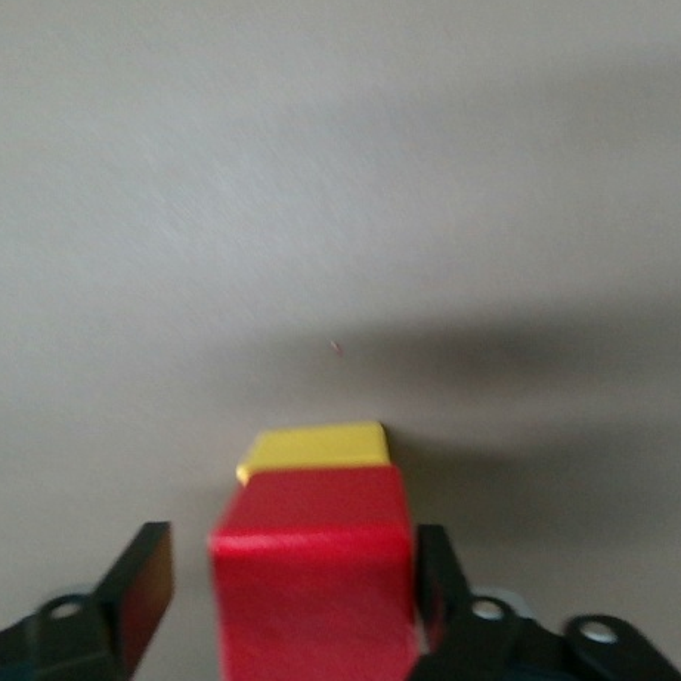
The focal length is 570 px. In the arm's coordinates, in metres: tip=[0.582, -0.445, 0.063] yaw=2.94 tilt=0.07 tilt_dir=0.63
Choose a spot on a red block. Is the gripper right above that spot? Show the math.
Red block: pixel (310, 544)
Going straight down, the gripper lands at: (293, 549)
Offset right in the image: about 0.007 m
Offset up in the image: about 0.014 m
Image right, in the arm's axes = (cos(yaw), sin(yaw)) = (cos(2.94), sin(2.94)) = (-0.980, 0.200)
Image up, in the arm's axes = (-sin(yaw), cos(yaw)) = (-0.200, -0.980)
Move = offset right * image right + offset up * image up = 0.007 * (-0.980, 0.200) + 0.014 * (-0.200, -0.980) = (-0.010, -0.012) m
New position = tip + move = (0.582, -0.445) + (-0.010, -0.012) = (0.572, -0.457) m
Length of the move = sqrt((-0.010)^2 + (-0.012)^2) = 0.016 m
Lined up (within 0.02 m)? 0.016 < 0.02, so yes
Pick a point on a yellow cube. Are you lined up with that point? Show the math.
Yellow cube: pixel (352, 443)
Going straight down, the gripper lands at: (293, 549)
Offset right in the image: about 0.017 m
Offset up in the image: about 0.016 m
Image right, in the arm's axes = (cos(yaw), sin(yaw)) = (cos(2.94), sin(2.94)) = (-0.980, 0.200)
Image up, in the arm's axes = (-sin(yaw), cos(yaw)) = (-0.200, -0.980)
Move = offset right * image right + offset up * image up = 0.017 * (-0.980, 0.200) + 0.016 * (-0.200, -0.980) = (-0.020, -0.012) m
New position = tip + move = (0.582, -0.445) + (-0.020, -0.012) = (0.562, -0.457) m
Length of the move = sqrt((-0.020)^2 + (-0.012)^2) = 0.023 m
Lined up (within 0.02 m)? 0.023 >= 0.02, so no
